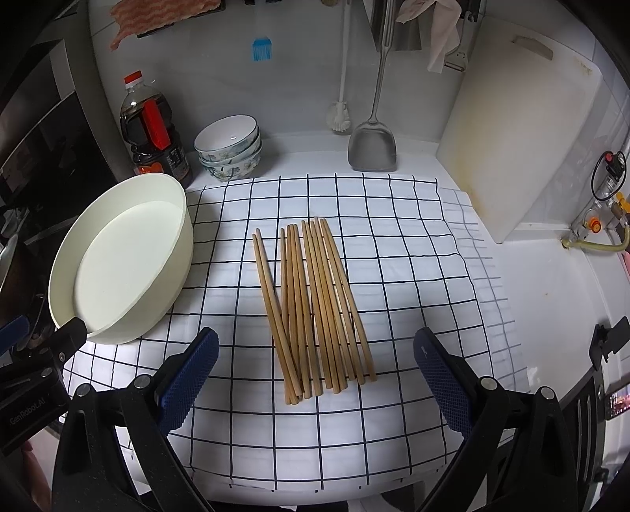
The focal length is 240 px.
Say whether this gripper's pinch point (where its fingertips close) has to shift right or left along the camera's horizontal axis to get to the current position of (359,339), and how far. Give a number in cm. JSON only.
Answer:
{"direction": "right", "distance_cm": 4.9}

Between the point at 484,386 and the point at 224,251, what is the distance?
1.104 ft

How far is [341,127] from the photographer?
0.421m

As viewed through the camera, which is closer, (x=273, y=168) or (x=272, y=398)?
(x=272, y=398)

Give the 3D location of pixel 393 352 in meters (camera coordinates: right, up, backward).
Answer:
(0.091, -0.098, -0.264)

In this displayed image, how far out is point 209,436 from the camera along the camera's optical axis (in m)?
0.200

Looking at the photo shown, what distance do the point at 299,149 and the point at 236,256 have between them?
11.16 inches

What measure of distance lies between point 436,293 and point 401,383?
0.134 m

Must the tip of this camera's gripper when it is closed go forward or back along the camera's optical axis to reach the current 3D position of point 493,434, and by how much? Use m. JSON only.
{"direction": "back", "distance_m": 0.088}

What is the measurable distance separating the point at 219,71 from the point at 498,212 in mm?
560

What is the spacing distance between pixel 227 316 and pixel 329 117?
403mm

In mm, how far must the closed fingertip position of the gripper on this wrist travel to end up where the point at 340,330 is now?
151

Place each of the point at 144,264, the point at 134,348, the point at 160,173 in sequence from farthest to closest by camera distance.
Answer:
the point at 160,173, the point at 144,264, the point at 134,348

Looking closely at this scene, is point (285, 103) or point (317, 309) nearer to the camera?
point (317, 309)

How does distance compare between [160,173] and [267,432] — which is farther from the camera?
[160,173]

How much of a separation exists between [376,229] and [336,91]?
0.277m

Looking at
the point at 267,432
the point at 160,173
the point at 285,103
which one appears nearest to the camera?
the point at 267,432

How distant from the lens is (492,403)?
0.053 m

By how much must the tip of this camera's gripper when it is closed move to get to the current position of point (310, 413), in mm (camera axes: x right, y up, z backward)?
(-8, -117, -96)

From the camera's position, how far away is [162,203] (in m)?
0.352

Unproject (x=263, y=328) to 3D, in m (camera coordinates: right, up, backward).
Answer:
(-0.063, -0.070, -0.277)

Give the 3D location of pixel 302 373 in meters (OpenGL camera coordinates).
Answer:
(-0.015, -0.113, -0.246)

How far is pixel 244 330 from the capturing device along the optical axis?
274mm

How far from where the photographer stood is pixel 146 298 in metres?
0.213

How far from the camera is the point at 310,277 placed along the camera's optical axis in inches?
12.20

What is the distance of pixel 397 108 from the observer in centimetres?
40.3

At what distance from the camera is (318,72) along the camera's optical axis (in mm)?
330
